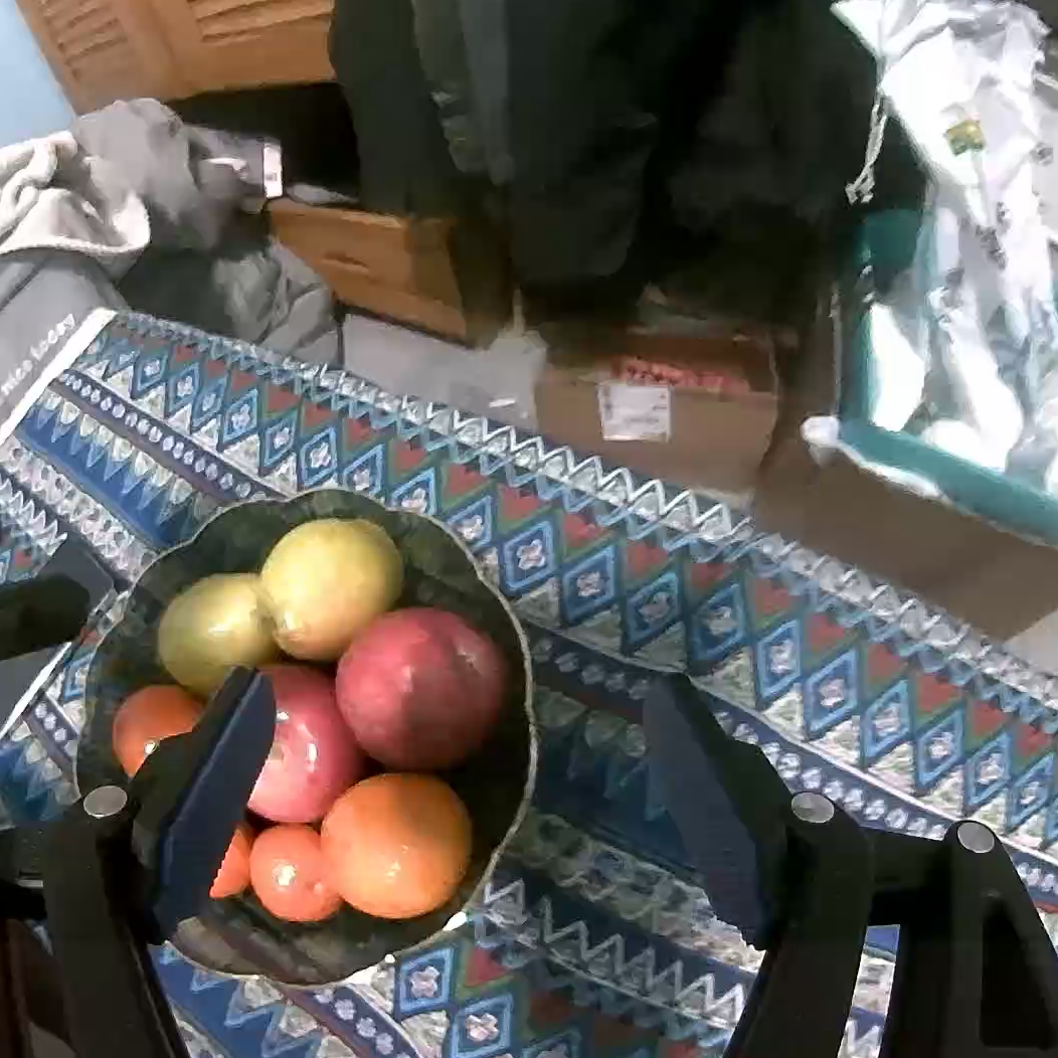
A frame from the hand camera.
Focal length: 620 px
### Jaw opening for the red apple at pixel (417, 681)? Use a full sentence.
Edge to edge, the red apple at pixel (417, 681) spans 6.6 centimetres.

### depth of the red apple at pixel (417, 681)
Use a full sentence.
The camera is separated from the red apple at pixel (417, 681) by 23.1 centimetres.

